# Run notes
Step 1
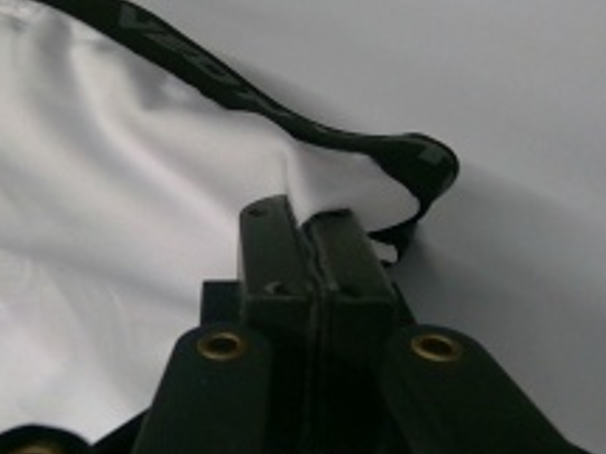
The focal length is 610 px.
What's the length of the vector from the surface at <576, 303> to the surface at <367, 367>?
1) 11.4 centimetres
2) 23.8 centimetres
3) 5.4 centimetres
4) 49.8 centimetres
1) 11.4 centimetres
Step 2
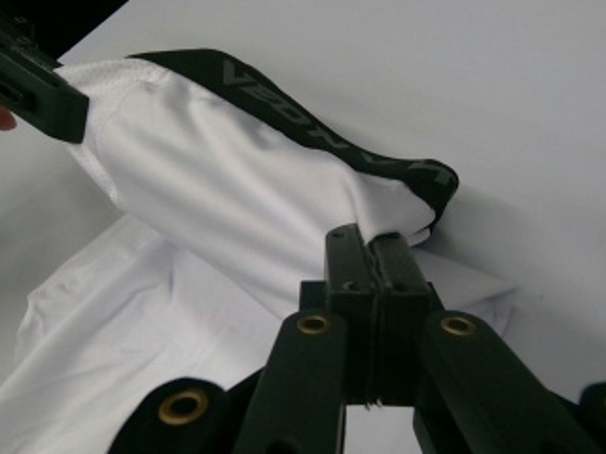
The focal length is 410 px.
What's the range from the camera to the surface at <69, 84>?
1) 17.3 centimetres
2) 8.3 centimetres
1) 17.3 centimetres
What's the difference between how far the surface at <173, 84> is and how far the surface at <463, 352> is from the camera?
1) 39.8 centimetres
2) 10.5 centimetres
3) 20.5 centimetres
2) 10.5 centimetres
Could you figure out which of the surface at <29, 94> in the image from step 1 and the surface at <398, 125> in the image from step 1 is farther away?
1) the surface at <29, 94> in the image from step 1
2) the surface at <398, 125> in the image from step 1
2) the surface at <398, 125> in the image from step 1
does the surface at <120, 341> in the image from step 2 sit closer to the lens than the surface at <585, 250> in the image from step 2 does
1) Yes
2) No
2) No
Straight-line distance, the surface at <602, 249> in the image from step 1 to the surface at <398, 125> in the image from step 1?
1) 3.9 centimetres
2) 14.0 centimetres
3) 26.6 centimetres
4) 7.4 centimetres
4) 7.4 centimetres
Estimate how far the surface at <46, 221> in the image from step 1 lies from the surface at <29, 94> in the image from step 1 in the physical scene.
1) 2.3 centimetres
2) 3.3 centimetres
2) 3.3 centimetres
